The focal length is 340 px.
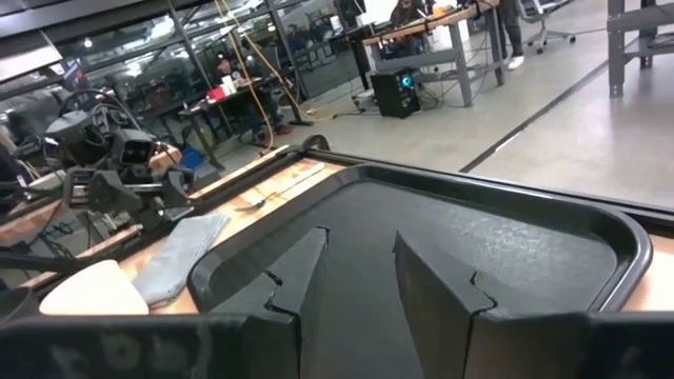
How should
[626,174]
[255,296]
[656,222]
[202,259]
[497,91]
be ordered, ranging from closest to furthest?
1. [255,296]
2. [656,222]
3. [202,259]
4. [626,174]
5. [497,91]

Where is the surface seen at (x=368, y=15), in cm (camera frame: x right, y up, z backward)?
(38.3, 203.9, -402.3)

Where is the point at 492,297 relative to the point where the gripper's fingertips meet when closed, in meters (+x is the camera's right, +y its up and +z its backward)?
(0.019, -0.002, 0.045)

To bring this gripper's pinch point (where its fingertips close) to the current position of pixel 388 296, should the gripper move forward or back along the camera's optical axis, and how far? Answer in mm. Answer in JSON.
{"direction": "forward", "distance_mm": 237}

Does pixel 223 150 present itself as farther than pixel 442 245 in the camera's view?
Yes

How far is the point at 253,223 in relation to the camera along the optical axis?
1.827ft

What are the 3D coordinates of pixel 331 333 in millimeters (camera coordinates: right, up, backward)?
(-4, -140, -329)

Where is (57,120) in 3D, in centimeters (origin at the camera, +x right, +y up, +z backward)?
(-43.3, 10.5, -52.8)

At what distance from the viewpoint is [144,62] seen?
4328 mm

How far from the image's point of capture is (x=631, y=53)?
2.318 meters

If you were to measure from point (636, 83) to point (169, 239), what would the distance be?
10.596 ft

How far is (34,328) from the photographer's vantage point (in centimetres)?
3.4

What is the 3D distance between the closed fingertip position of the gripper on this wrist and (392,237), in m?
0.332

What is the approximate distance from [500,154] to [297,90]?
342.4 centimetres

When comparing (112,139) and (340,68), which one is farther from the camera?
(340,68)

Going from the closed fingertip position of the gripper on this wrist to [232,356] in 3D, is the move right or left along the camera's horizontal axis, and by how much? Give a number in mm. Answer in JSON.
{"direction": "left", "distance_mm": 21}

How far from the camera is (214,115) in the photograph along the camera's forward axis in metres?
4.756

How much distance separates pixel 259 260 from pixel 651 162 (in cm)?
205.2

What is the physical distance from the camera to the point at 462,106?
10.943 feet

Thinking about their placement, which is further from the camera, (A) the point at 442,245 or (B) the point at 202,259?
(B) the point at 202,259

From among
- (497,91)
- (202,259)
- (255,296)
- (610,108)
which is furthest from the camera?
(497,91)

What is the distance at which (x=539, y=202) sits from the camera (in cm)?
37.1

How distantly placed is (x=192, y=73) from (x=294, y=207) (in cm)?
461.9

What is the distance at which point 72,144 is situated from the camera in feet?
1.658

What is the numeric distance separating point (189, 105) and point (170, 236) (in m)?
4.474

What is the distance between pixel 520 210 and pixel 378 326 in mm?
211

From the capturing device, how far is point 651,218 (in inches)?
11.83
